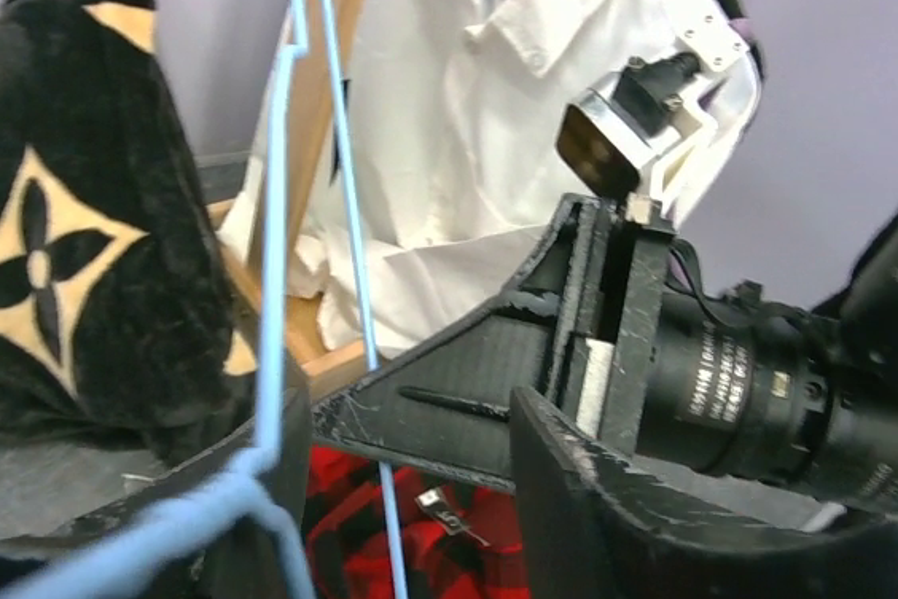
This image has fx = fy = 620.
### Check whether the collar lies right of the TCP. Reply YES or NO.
YES.

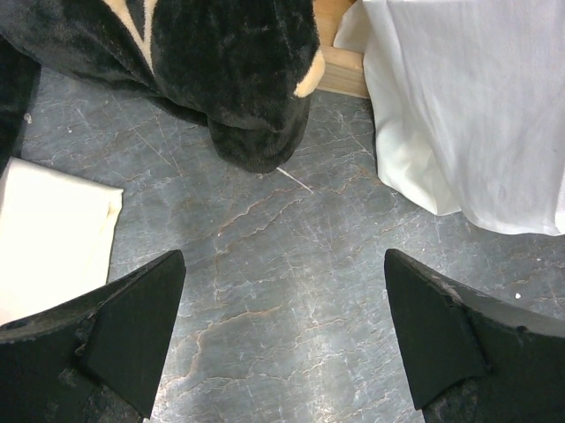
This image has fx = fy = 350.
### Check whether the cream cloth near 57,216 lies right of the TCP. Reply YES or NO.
NO.

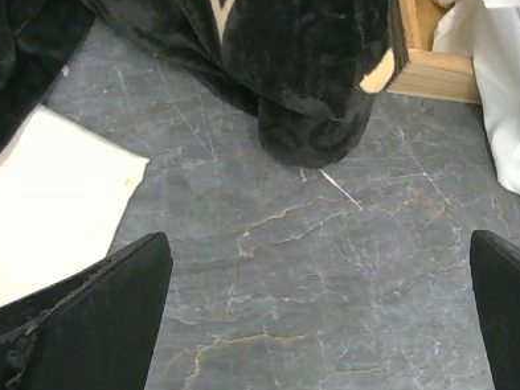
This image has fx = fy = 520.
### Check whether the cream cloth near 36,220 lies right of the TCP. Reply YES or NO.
NO.

